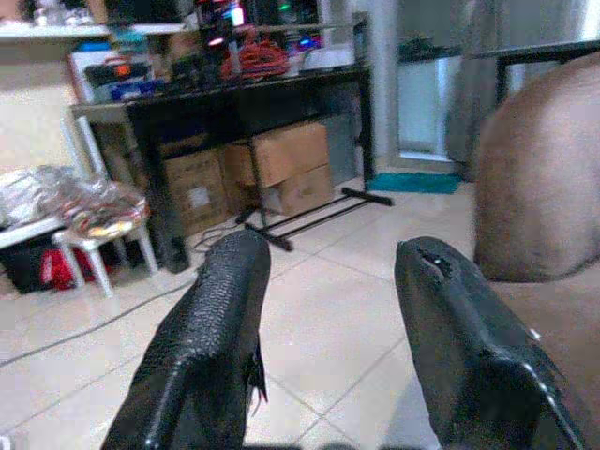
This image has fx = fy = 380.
Which is at less depth: the point at 540,215 or the point at 242,384?
The point at 242,384 is the nearer one.
Which is at less depth: the point at 547,140 or the point at 322,396?
The point at 547,140 is the nearer one.
Which is at less depth: the point at 103,214 or the point at 447,247?
The point at 447,247 is the nearer one.
Looking at this photo, what's the depth of the point at 112,201?
I'd estimate 136.0 centimetres.
For the log: distance between the point at 540,215 and the point at 242,384?
Best guess: 65.7 centimetres.
